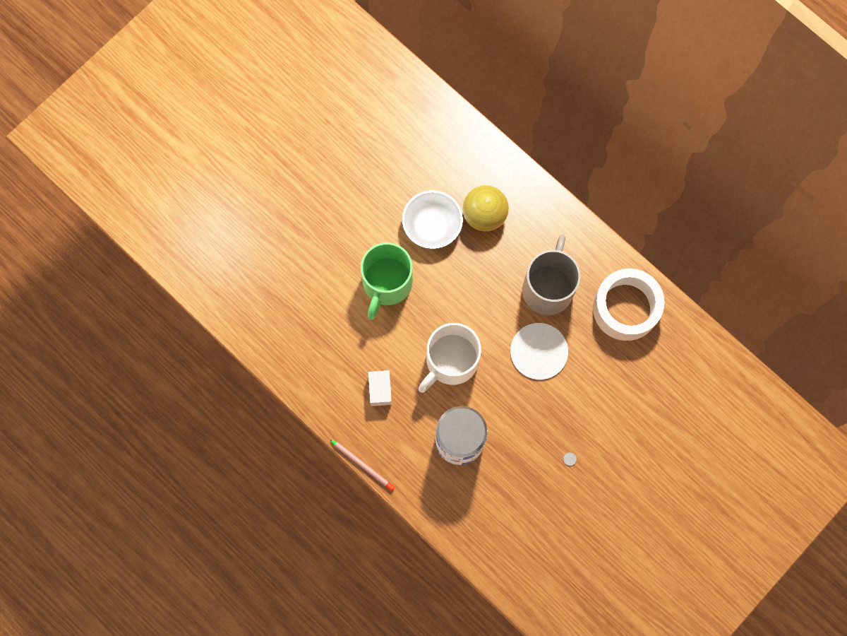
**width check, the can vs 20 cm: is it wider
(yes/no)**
No.

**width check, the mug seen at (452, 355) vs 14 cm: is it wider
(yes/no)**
No.

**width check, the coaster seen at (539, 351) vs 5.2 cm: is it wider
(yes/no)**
Yes.

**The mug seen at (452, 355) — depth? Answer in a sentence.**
The mug seen at (452, 355) has a depth from the camera of 199 cm.

